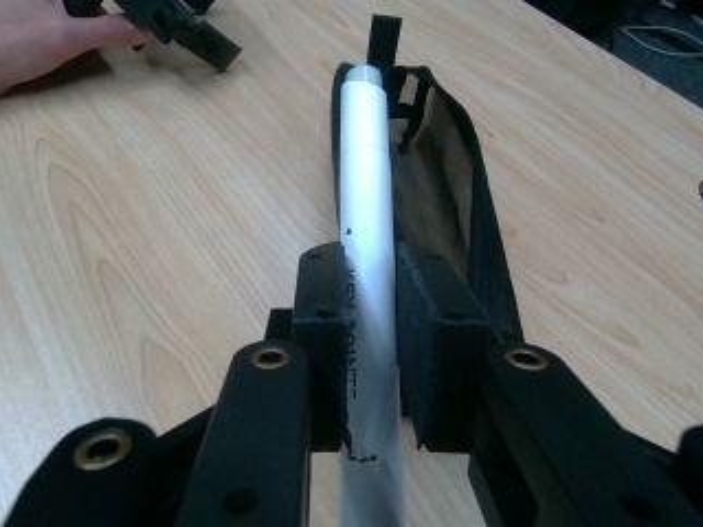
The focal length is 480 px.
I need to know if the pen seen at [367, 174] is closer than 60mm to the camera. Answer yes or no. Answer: no
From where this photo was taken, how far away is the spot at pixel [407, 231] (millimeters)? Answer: 302mm
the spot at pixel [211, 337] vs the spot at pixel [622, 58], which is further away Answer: the spot at pixel [622, 58]
